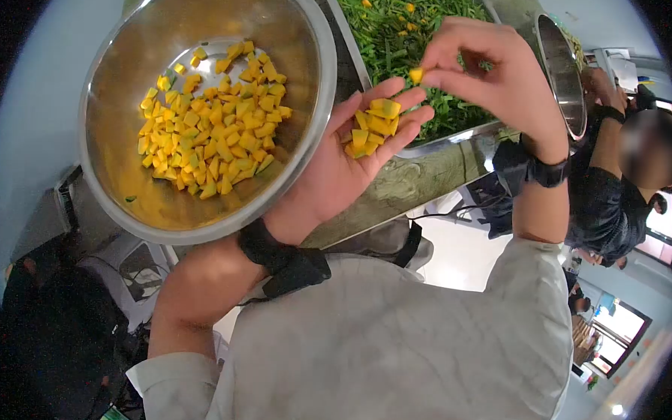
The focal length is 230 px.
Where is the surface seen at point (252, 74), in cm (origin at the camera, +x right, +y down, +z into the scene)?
(-10.2, -16.4, 23.2)

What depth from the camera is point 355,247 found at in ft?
1.347

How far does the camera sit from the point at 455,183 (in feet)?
1.128

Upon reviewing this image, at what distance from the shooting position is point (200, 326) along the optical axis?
204mm

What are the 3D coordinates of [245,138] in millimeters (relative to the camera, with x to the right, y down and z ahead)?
(-96, -75, 224)

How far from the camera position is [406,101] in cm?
19.8

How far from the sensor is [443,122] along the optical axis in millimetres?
281

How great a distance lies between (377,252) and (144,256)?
1.241 feet

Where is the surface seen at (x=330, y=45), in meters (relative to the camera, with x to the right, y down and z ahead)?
(-0.005, -0.135, 0.156)

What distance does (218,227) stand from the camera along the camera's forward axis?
171 millimetres

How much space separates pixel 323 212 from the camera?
0.237 metres

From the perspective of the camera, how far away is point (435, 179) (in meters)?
0.331

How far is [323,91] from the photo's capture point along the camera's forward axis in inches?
6.50

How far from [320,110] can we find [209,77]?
0.186m
